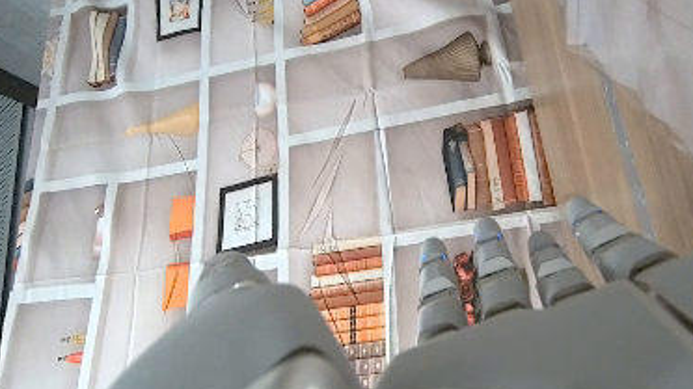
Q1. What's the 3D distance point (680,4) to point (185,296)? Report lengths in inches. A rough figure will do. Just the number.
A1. 26

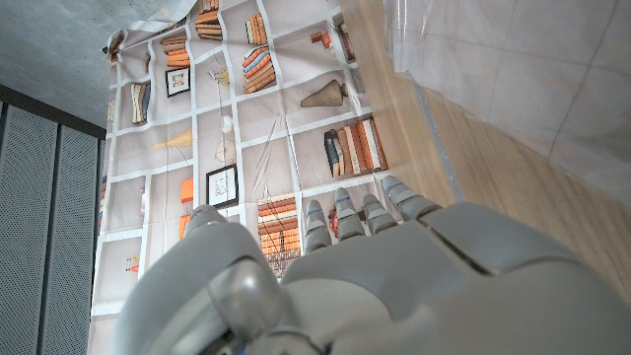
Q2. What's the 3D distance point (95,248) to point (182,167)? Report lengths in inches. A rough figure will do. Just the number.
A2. 42

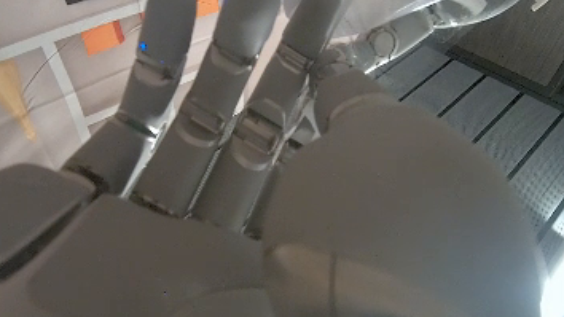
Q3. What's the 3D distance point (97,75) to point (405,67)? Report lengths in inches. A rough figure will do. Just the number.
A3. 78

